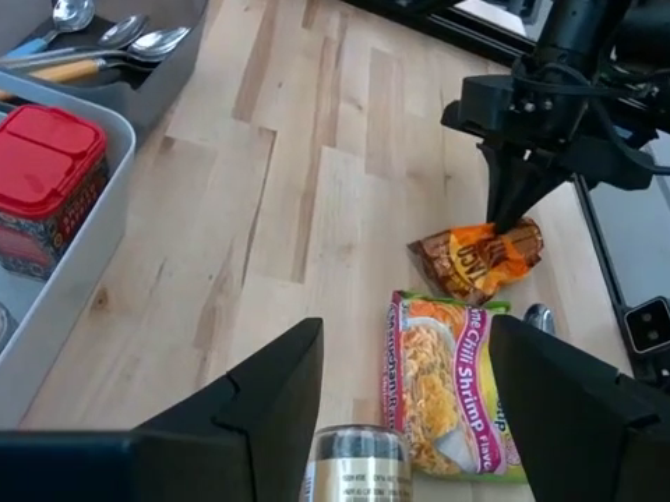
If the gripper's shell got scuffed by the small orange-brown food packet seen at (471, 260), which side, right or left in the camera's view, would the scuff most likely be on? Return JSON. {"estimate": "right"}
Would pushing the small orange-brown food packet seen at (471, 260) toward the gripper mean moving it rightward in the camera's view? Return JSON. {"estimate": "no"}
